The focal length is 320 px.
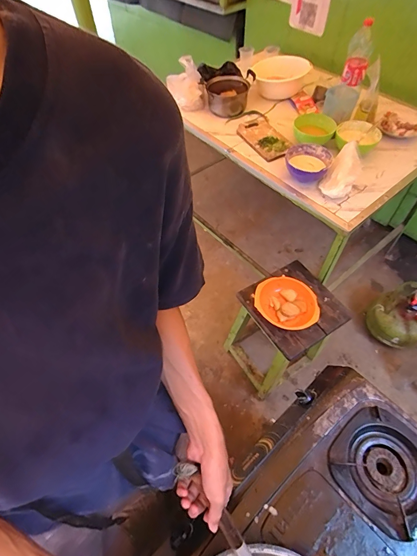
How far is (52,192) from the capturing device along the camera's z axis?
17.2cm

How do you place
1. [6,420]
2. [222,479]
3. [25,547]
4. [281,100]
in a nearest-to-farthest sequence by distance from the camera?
[6,420]
[25,547]
[222,479]
[281,100]

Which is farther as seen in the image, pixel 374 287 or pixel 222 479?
pixel 374 287

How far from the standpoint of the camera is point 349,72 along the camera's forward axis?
1215 millimetres

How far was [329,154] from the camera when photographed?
106.3 cm

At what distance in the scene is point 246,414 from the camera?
1364 millimetres

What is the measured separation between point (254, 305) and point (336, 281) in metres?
0.666

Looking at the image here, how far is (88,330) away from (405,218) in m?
1.931

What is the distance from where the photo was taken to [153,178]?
0.205 m

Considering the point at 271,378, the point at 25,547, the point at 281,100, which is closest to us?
the point at 25,547

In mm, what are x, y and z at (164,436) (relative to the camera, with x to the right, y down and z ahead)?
(-63, 229, 467)

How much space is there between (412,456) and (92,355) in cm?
79.4

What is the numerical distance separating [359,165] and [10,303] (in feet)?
3.732

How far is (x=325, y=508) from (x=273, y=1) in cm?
207.1

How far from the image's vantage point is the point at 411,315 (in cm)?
141.7

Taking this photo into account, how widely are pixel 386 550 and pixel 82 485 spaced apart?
607 millimetres

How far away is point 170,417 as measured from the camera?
0.478m

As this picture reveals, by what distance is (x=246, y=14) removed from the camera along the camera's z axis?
68.00 inches

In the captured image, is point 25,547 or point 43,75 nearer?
point 43,75

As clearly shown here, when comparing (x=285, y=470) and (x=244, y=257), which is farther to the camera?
(x=244, y=257)

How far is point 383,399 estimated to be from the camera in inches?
31.21

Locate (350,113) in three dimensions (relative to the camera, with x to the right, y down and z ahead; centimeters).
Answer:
(52.1, -60.1, 118.1)

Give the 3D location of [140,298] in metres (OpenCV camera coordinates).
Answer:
(-0.062, 0.019, 0.292)
